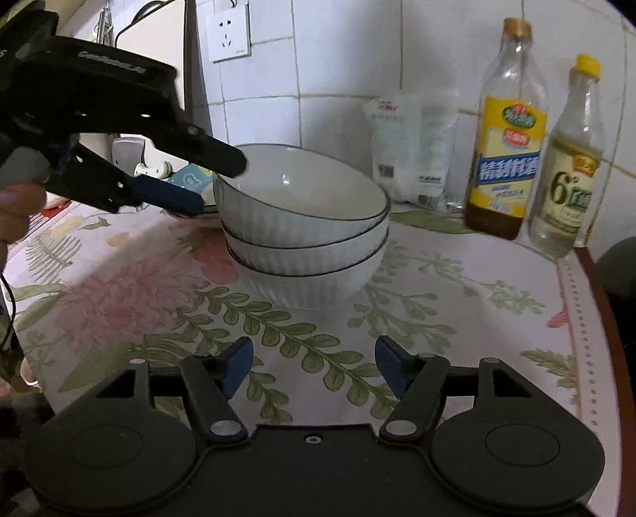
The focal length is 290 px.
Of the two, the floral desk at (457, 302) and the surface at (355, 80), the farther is the surface at (355, 80).
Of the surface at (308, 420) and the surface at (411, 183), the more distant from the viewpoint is the surface at (411, 183).
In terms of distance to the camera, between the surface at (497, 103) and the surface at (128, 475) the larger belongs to the surface at (497, 103).
